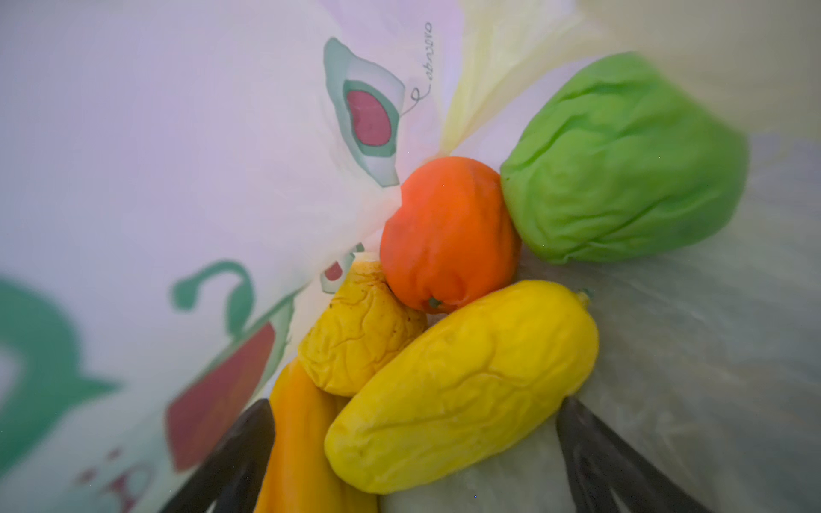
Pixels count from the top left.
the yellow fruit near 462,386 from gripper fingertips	20 millimeters
